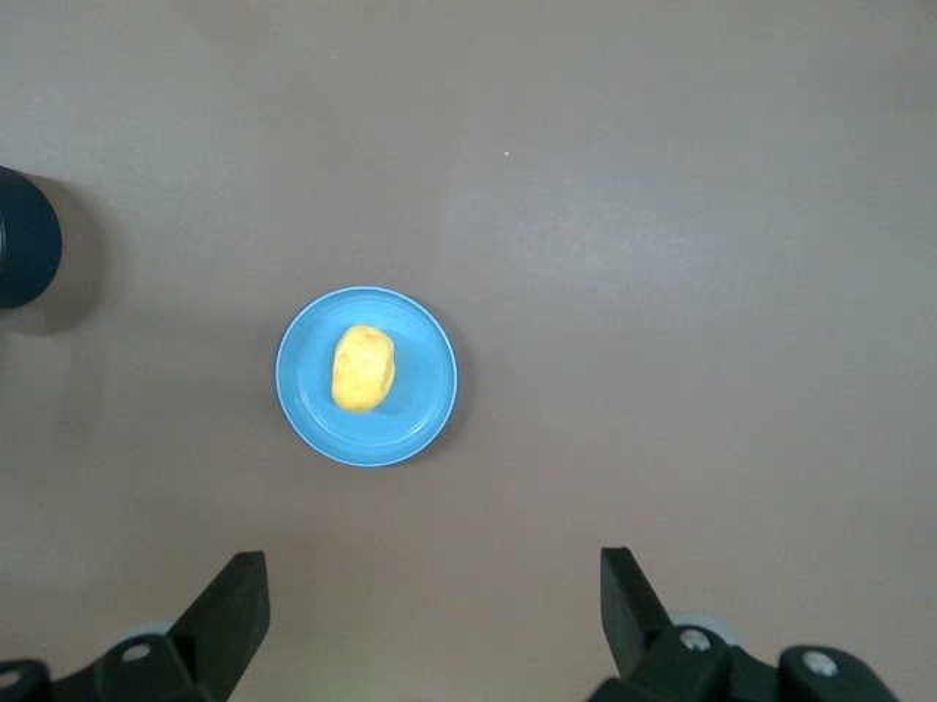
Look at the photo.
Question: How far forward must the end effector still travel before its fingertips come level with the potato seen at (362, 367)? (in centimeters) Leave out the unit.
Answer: 41.7

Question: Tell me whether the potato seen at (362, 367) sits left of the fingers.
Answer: yes

